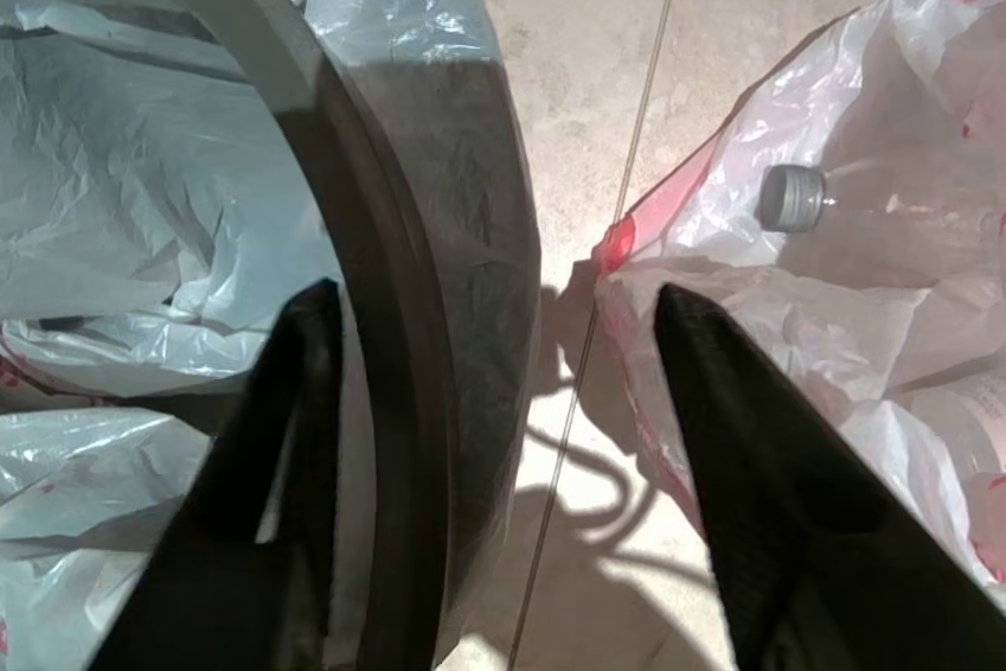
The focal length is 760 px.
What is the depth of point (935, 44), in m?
0.29
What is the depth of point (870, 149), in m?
0.30
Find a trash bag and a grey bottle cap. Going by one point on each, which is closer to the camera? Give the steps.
Trash bag: pixel (929, 215), depth ~ 28.3 cm
Grey bottle cap: pixel (792, 197), depth ~ 31.4 cm
Comparison: 28.3 < 31.4
Closer: trash bag
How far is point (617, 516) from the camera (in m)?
0.39
